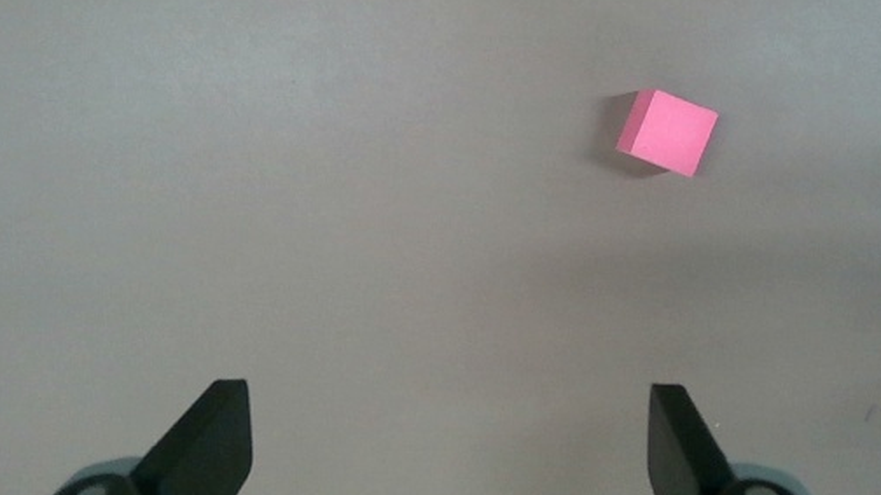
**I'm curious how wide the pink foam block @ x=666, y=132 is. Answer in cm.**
Roughly 7.0 centimetres.

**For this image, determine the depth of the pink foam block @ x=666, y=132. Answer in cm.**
Depth: 58.6 centimetres.

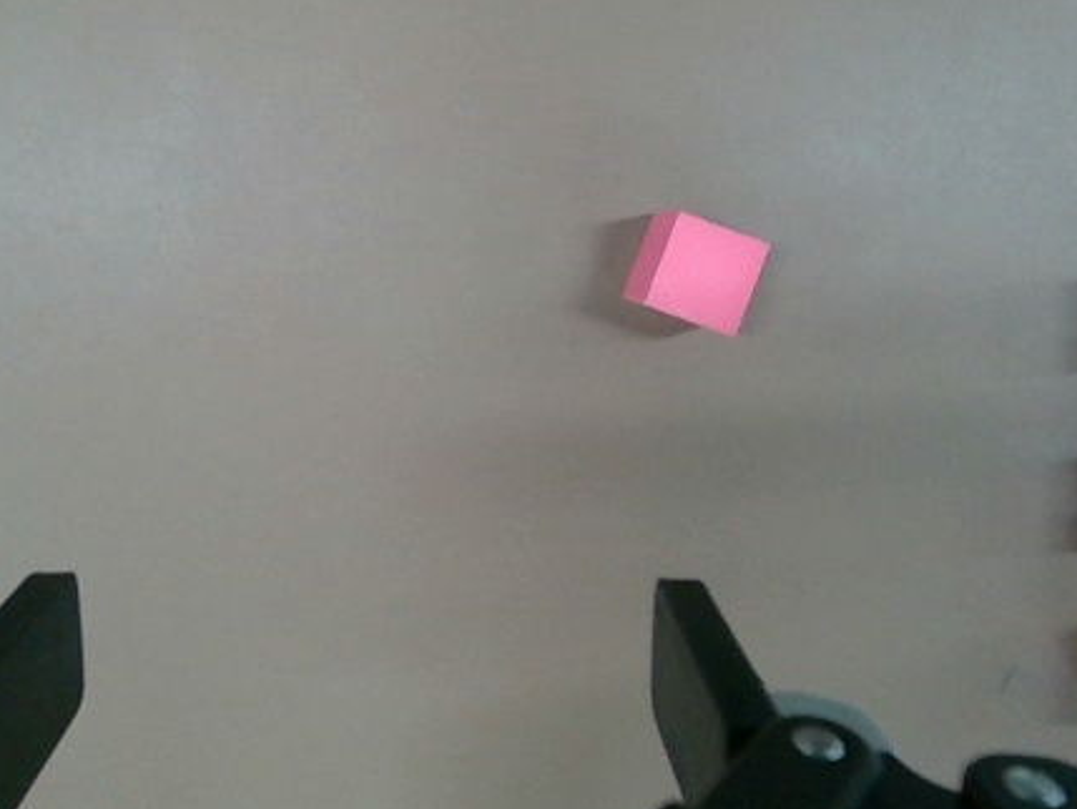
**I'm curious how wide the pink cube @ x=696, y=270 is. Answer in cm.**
Roughly 7.1 centimetres.

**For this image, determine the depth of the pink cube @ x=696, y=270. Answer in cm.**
Depth: 58.5 centimetres.

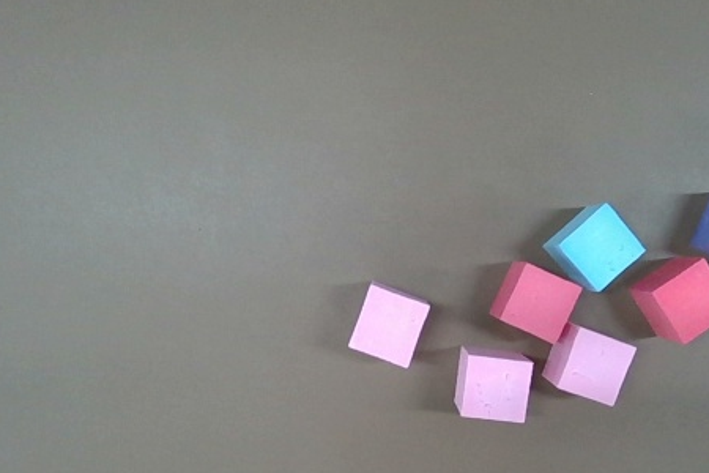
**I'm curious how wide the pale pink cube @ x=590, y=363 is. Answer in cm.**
Roughly 7.3 centimetres.

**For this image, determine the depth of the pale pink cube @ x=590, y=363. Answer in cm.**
Depth: 58.5 centimetres.

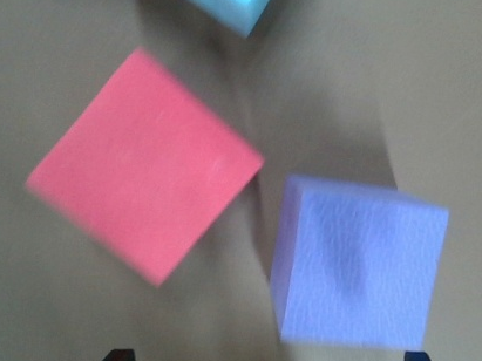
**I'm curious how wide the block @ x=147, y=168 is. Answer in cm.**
Roughly 5.9 centimetres.

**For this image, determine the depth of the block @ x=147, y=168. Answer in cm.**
Depth: 16.3 centimetres.

